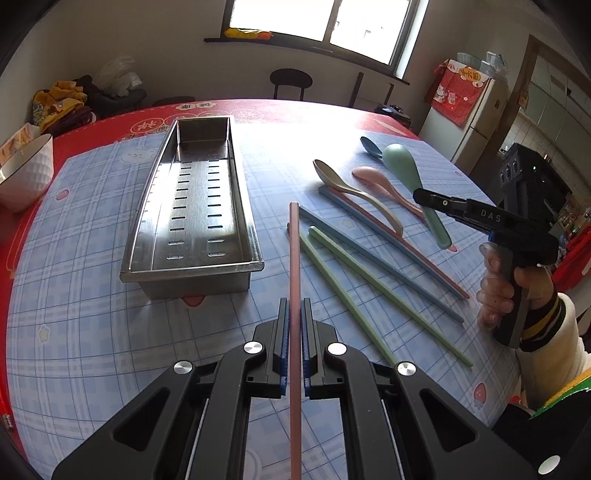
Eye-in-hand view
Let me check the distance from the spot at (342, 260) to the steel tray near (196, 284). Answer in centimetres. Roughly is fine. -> 13 cm
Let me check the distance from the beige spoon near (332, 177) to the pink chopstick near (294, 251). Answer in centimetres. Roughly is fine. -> 17 cm
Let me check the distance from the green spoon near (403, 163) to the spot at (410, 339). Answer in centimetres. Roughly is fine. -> 19 cm
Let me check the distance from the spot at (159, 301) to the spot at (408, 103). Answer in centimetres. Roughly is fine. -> 219 cm
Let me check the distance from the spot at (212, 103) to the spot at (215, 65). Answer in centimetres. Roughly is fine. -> 76 cm
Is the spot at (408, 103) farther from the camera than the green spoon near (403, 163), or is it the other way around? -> the spot at (408, 103)
